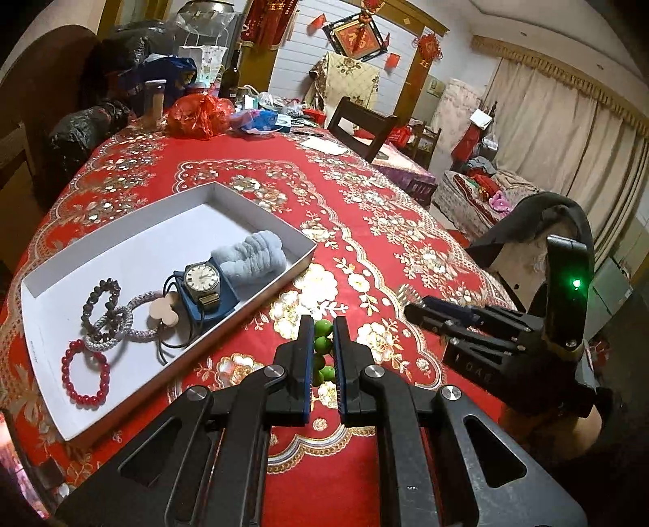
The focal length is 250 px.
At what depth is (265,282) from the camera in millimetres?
268

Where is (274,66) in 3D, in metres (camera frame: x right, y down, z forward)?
(-0.510, -2.180, 2.071)

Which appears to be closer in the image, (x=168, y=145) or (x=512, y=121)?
(x=168, y=145)

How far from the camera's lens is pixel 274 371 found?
0.078 m

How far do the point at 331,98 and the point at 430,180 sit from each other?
4.971 ft

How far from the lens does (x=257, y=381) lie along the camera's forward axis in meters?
0.073

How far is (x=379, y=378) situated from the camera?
0.246 ft

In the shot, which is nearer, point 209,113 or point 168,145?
point 168,145

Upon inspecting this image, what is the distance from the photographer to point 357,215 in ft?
1.525

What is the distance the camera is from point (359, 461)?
0.162 metres

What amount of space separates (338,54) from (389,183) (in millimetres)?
2627

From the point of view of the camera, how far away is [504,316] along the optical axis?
183 mm

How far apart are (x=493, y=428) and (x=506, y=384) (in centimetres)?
9.1

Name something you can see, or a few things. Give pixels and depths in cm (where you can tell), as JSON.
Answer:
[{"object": "box", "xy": [302, 259], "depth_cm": 27.9}, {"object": "silver hair tie", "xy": [130, 324]}, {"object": "bottle", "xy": [230, 81], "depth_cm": 74.3}, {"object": "green bead bracelet", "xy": [323, 350]}, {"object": "pale fluffy scrunchie", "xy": [254, 257], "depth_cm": 25.5}, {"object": "red bead bracelet", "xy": [84, 379]}]

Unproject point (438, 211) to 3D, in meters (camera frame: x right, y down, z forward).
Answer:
(1.426, -0.650, 2.742)

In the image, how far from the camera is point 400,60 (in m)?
2.383

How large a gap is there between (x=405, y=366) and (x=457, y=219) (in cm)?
277.8

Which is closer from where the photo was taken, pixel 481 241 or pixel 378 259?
pixel 378 259
